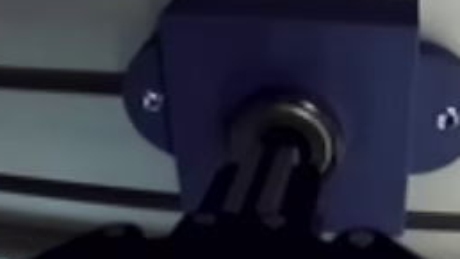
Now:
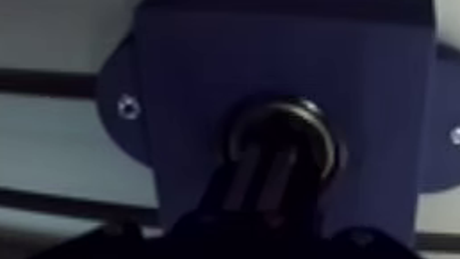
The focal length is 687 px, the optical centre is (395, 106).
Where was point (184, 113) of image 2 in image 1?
[203, 104]
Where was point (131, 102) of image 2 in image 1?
[154, 97]
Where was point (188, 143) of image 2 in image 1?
[206, 131]
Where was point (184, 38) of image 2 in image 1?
[203, 39]
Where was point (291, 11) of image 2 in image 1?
[295, 15]
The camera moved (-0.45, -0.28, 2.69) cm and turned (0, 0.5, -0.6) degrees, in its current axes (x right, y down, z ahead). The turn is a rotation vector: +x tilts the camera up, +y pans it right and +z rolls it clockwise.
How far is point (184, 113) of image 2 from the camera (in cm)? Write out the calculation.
In image 1: (203, 104)
Lens distortion: too large to triangulate
Estimated depth ≈ 17.2 cm
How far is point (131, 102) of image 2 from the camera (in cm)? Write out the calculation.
In image 1: (154, 97)
Lens distortion: too large to triangulate
Estimated depth ≈ 18.9 cm
